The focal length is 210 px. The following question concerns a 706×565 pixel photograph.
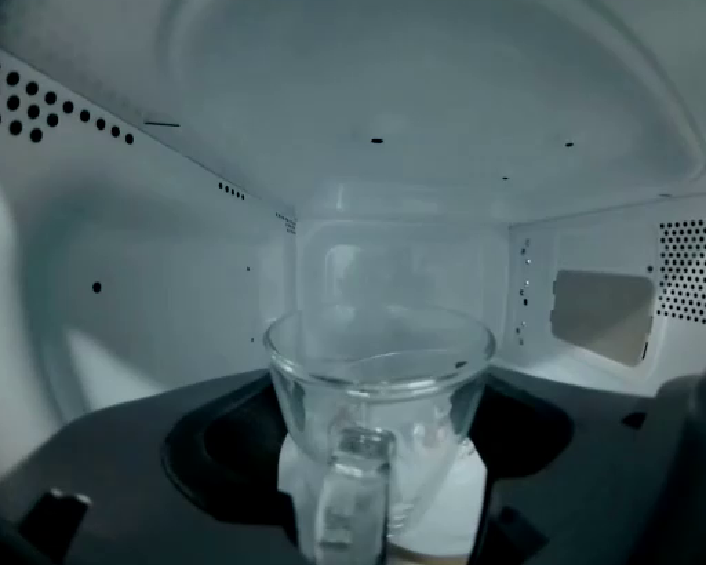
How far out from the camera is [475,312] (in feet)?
0.82

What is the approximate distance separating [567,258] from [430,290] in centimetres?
16.1

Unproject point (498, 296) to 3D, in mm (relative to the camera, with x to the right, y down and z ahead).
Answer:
(196, 23, 243)

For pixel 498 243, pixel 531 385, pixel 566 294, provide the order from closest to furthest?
pixel 531 385, pixel 566 294, pixel 498 243

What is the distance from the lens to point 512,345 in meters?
0.23

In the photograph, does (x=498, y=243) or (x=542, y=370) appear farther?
(x=498, y=243)

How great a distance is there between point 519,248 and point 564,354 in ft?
0.46

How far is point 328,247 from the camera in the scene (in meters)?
0.25

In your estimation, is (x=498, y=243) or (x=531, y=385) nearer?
(x=531, y=385)

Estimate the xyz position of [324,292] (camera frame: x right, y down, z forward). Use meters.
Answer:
(-0.036, 0.013, 0.262)

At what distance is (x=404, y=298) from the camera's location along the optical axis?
25.7 cm

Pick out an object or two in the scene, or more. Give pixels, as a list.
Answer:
- clear glass cup (382, 383)

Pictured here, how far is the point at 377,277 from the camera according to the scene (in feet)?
0.83

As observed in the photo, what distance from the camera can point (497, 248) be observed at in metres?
0.23

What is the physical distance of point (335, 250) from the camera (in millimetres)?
251

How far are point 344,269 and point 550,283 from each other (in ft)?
0.80

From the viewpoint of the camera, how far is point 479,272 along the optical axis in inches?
9.48

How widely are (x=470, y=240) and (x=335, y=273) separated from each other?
0.580 ft
